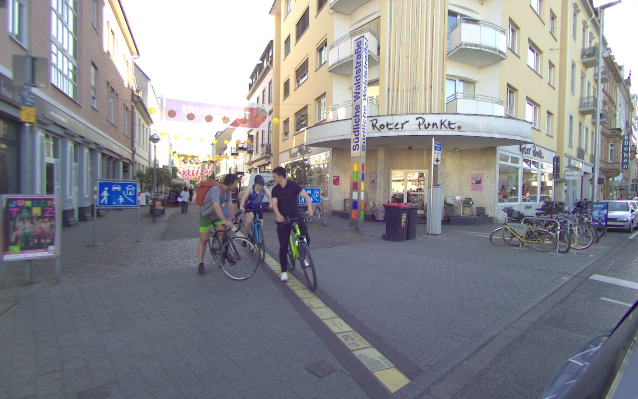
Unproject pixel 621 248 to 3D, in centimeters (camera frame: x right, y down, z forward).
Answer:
(872, 144, 939)

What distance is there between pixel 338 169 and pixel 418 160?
13.4ft

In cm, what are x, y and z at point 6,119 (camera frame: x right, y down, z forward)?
(-762, -182, 815)

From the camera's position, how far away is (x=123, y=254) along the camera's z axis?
665 centimetres

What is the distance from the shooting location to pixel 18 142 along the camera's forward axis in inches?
345

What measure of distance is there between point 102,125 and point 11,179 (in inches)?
343

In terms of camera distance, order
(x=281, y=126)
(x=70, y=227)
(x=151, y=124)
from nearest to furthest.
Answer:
(x=70, y=227) → (x=281, y=126) → (x=151, y=124)

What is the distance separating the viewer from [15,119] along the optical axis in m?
8.56

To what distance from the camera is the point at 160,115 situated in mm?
17707

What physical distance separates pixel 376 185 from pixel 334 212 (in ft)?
8.69

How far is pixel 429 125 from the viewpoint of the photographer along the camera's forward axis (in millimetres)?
12836

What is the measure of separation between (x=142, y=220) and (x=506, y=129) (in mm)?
15239

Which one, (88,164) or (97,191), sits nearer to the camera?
(97,191)

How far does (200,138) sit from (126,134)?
5.77 meters

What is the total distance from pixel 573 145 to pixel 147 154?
38.6 metres

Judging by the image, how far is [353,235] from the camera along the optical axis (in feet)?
33.1

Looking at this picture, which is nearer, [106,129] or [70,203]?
[70,203]

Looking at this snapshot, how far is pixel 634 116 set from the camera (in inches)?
2173

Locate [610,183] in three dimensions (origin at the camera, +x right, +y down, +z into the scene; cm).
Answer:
(3419, -139, 3808)

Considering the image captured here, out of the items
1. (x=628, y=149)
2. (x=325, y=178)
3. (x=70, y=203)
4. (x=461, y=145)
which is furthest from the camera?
(x=628, y=149)

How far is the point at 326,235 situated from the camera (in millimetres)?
10127

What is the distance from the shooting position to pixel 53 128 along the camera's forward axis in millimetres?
10255

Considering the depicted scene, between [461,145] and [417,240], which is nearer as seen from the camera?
[417,240]
